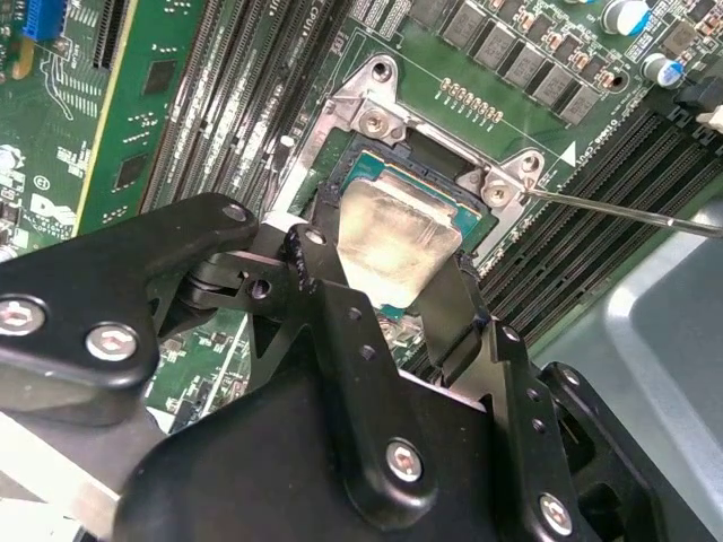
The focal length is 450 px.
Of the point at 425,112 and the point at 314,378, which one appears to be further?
the point at 425,112

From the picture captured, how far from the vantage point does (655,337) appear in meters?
0.15

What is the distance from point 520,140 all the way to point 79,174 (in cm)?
14.5

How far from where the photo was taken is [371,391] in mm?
71

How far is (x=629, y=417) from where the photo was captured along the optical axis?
147 millimetres

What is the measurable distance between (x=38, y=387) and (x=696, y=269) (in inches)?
7.22

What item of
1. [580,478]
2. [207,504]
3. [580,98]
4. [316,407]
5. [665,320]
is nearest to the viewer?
[207,504]

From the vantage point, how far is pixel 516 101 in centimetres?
13.3

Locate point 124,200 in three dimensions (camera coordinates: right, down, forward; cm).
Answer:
(-7.2, -2.1, 13.7)

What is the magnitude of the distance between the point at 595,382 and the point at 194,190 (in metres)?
0.16

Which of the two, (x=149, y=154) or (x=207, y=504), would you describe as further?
(x=149, y=154)

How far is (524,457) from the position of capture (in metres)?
0.07

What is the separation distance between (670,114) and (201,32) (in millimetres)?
132

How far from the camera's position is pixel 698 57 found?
124 millimetres

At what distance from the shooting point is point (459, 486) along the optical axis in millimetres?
71

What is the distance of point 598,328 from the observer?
17.4cm

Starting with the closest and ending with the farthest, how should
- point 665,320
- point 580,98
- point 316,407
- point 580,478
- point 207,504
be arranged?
1. point 207,504
2. point 316,407
3. point 580,478
4. point 580,98
5. point 665,320

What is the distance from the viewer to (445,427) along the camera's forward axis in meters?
0.08

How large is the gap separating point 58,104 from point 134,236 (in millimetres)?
87

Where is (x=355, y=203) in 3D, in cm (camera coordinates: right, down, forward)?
(-0.1, -2.0, 14.0)

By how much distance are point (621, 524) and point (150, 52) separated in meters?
0.14

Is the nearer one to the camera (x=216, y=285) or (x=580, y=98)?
(x=216, y=285)

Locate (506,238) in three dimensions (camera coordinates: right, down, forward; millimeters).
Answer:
(53, -11, 160)
